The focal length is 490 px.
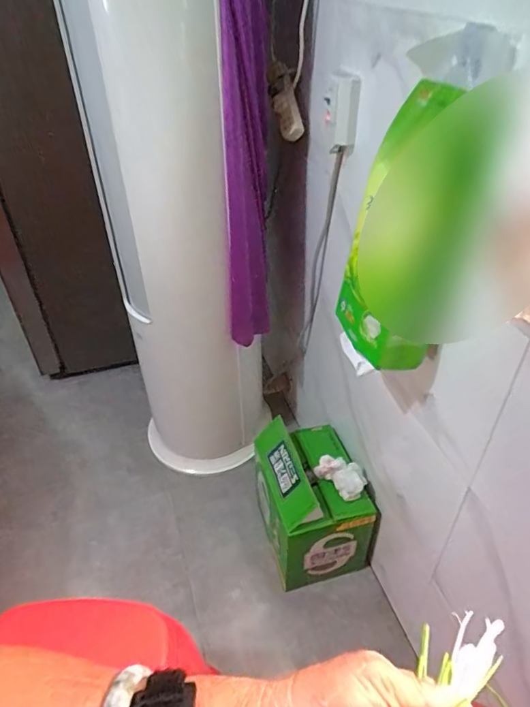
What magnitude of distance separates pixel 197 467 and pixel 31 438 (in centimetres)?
58.0

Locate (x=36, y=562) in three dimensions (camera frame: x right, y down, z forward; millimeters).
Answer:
(-594, 544, 1277)

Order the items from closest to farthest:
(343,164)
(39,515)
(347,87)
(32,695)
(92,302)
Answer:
(32,695) < (347,87) < (343,164) < (39,515) < (92,302)

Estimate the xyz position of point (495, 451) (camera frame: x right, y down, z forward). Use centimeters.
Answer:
(33.1, 14.1, 70.4)

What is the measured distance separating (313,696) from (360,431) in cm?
92.9

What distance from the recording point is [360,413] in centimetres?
115.4

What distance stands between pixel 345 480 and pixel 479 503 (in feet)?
1.254

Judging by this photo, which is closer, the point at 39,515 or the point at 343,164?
the point at 343,164

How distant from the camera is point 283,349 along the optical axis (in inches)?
58.78

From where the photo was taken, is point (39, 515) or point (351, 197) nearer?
point (351, 197)

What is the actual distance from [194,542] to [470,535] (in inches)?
30.49

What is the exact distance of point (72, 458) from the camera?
1514 millimetres

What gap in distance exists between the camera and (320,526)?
1080mm

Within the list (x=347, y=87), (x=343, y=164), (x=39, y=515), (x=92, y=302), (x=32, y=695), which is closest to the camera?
(x=32, y=695)

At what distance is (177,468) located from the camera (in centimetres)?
148.5

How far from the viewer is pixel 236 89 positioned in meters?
0.978

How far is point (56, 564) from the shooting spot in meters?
1.276

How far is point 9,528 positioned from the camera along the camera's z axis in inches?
52.98

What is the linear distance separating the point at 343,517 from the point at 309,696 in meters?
0.861

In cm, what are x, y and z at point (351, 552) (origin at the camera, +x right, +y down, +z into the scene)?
(20.5, 47.0, 115.9)

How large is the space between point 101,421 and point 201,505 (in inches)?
18.43

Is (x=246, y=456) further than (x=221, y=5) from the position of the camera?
Yes

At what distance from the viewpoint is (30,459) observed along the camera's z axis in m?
1.545
